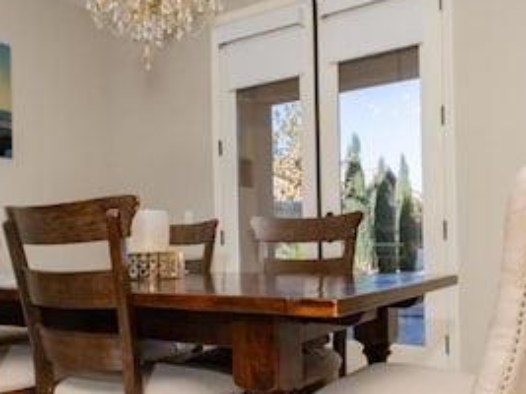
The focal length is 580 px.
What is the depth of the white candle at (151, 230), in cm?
214.5
